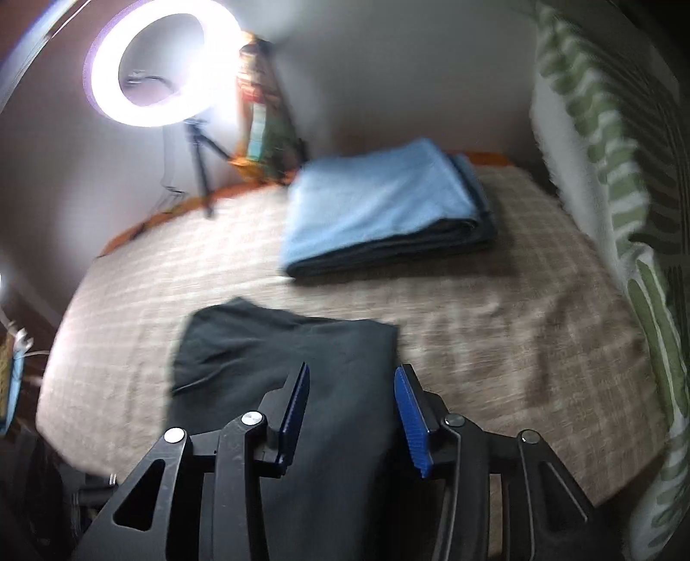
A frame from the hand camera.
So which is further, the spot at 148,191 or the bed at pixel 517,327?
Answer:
My answer is the spot at 148,191.
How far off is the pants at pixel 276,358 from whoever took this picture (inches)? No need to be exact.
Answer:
9 in or so.
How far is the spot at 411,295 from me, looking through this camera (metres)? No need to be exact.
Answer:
Its depth is about 0.27 m.
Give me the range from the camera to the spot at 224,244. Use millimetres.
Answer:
The camera is 380 mm from the spot at 224,244.
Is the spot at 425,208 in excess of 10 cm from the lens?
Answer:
yes
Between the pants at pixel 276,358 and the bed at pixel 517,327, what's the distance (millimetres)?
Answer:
It comes to 229 mm.
